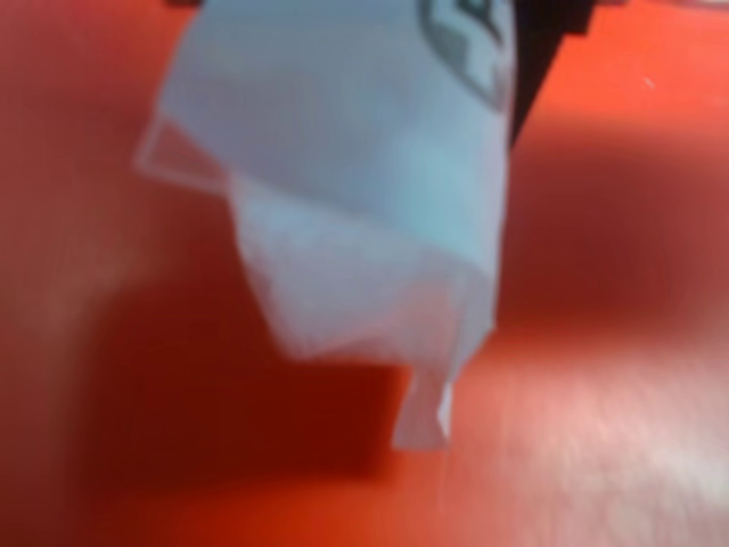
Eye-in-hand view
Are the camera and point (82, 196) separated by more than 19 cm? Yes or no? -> No.
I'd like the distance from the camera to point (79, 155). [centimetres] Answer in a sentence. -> It's 13.6 cm away.
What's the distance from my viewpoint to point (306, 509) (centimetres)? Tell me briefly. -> Somewhere near 11.1 cm.
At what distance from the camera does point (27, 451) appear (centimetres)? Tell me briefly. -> 11.5 cm.
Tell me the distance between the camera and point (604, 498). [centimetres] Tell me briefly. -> 11.1 cm from the camera.
